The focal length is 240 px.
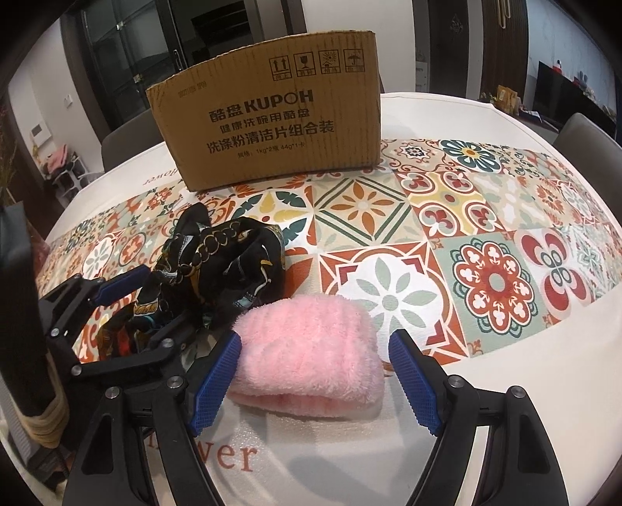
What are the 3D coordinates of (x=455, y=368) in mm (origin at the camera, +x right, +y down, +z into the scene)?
(86, 61, 118)

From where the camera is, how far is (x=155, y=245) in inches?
8.89

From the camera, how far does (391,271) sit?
16.6cm

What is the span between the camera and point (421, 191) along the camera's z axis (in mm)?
213

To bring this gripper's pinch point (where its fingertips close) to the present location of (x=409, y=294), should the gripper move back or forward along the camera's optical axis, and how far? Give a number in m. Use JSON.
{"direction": "forward", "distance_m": 0.024}

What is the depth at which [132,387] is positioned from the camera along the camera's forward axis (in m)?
0.082

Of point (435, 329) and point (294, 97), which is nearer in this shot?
point (435, 329)

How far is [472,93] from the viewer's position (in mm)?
1603

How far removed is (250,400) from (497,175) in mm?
345

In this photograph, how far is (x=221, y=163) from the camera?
0.233 meters

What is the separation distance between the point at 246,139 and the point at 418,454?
0.290 m

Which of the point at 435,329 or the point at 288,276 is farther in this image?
the point at 288,276

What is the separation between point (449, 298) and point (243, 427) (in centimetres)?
15.8

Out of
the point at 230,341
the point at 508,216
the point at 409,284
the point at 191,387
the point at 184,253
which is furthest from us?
the point at 508,216

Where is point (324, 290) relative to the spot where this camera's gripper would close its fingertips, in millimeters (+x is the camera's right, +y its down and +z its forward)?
(5, -21, 35)

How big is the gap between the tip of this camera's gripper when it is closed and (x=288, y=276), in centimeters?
5.9

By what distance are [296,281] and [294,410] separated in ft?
0.295

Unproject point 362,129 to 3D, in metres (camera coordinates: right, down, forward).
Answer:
(0.047, -0.135, 0.202)

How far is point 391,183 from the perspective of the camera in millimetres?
227

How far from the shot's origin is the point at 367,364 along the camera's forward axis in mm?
98

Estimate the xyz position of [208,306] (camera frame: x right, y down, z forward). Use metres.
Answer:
(-0.065, 0.023, 0.135)

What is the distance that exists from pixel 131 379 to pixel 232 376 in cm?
5.6

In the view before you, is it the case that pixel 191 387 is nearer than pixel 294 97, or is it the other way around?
pixel 191 387

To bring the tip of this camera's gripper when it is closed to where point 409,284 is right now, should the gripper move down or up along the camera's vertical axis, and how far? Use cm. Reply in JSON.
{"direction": "up", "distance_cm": 2.5}

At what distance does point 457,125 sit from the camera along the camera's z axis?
31.6 cm

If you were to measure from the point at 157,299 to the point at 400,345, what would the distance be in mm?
143

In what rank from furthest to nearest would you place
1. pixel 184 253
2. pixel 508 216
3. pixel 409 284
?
1. pixel 508 216
2. pixel 409 284
3. pixel 184 253
